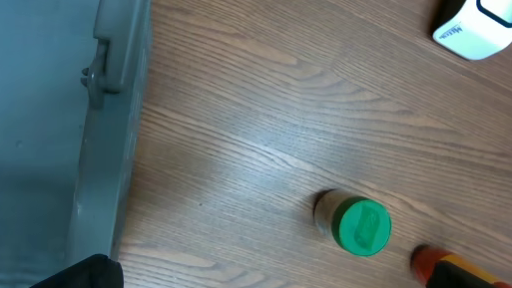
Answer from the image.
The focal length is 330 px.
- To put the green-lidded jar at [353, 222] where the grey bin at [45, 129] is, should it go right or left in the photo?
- left
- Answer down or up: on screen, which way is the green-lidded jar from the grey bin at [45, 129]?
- down
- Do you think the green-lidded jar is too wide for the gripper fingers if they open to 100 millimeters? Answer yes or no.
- no
